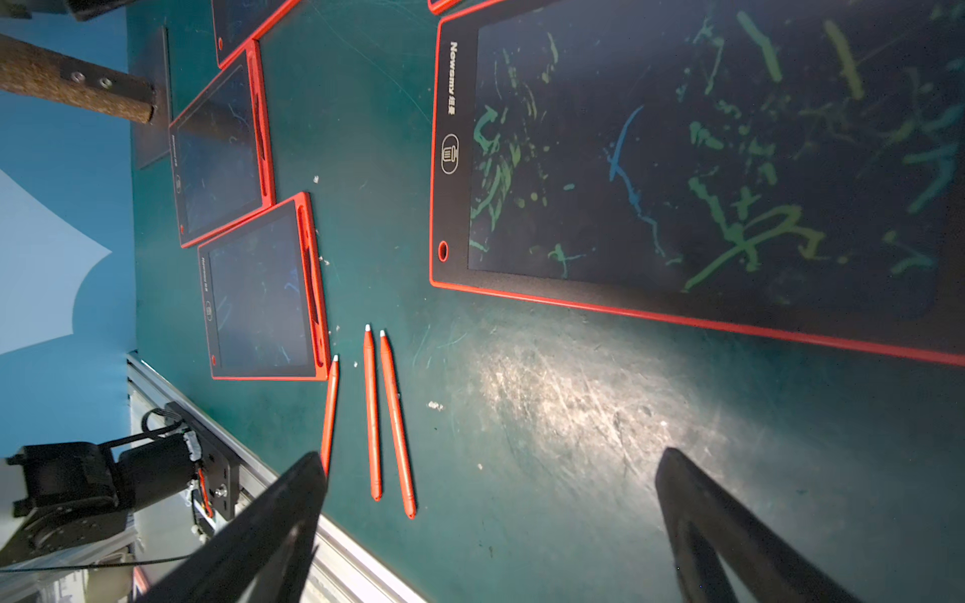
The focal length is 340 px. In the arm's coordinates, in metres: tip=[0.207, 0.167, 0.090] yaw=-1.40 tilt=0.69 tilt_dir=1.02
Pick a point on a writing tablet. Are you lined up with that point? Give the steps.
Writing tablet: at (701, 164)
Going straight down, the gripper lands at: (575, 390)
Error right in the picture ~ 0.051 m
Error up in the picture ~ 0.094 m
Picture right, in the arm's axes = (cos(yaw), sin(yaw)) = (cos(-1.40), sin(-1.40)) = (0.170, -0.985)
Picture up, in the arm's axes = (-sin(yaw), cos(yaw)) = (0.985, 0.170)
Move = error right * picture right + error up * picture up = 0.051 * (0.170, -0.985) + 0.094 * (0.985, 0.170) = (0.101, -0.034) m
Goal = tip + move = (0.207, 0.167) + (0.101, -0.034) = (0.308, 0.133) m
Length of the move = sqrt(0.101**2 + (-0.034)**2) = 0.107 m
Lined up (within 0.02 m)? 0.107 >= 0.02, so no
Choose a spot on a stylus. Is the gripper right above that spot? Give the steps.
Stylus: at (387, 348)
Going straight down, the gripper lands at: (575, 390)
Error right in the picture ~ -0.130 m
Error up in the picture ~ 0.004 m
Picture right, in the arm's axes = (cos(yaw), sin(yaw)) = (cos(-1.40), sin(-1.40)) = (0.170, -0.985)
Picture up, in the arm's axes = (-sin(yaw), cos(yaw)) = (0.985, 0.170)
Move = error right * picture right + error up * picture up = -0.130 * (0.170, -0.985) + 0.004 * (0.985, 0.170) = (-0.018, 0.129) m
Goal = tip + move = (0.207, 0.167) + (-0.018, 0.129) = (0.189, 0.296) m
Length of the move = sqrt((-0.018)**2 + 0.129**2) = 0.130 m
Lined up (within 0.02 m)? 0.130 >= 0.02, so no
